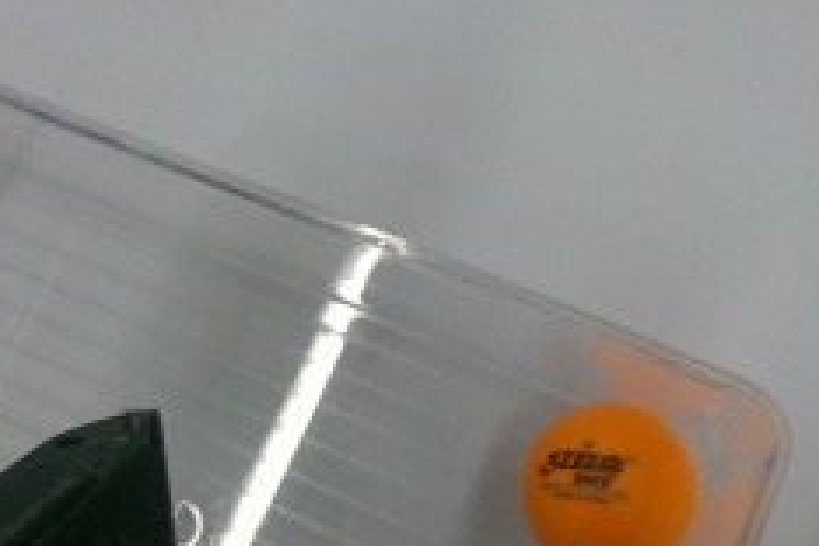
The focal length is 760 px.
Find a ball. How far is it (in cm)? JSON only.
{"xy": [603, 488], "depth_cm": 15.8}
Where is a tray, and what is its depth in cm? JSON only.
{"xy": [365, 239], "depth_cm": 22.5}
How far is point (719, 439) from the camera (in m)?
0.206
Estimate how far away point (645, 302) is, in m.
0.213
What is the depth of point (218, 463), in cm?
21.9
